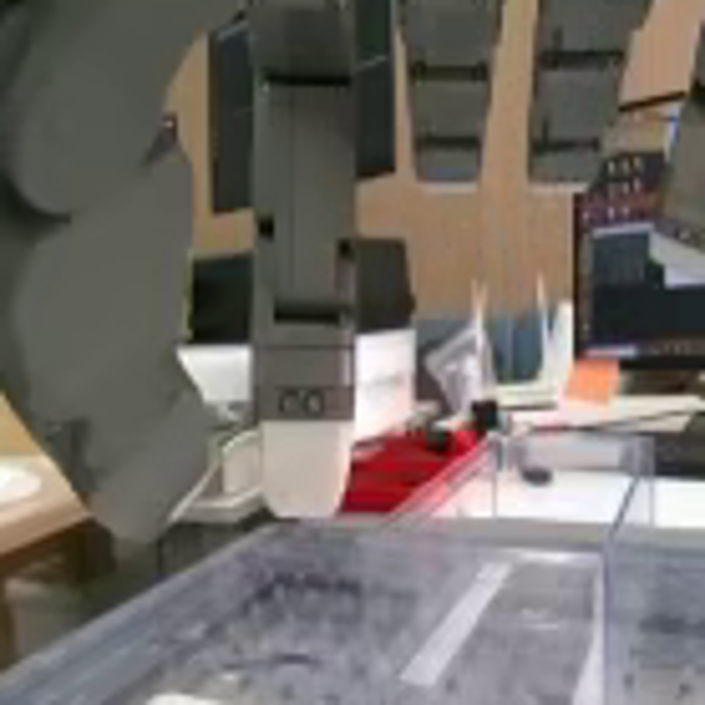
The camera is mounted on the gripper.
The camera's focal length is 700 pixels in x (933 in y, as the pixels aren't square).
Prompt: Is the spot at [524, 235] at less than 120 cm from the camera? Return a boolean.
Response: false

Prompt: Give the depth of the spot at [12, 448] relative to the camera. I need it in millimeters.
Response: approximately 1322 mm

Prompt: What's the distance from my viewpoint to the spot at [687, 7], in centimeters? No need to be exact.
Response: approximately 244 cm

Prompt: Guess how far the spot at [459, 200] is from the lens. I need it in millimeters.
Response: approximately 2874 mm

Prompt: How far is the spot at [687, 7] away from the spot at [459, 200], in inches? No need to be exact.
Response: approximately 39 in

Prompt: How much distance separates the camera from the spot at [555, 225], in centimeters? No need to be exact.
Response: approximately 269 cm

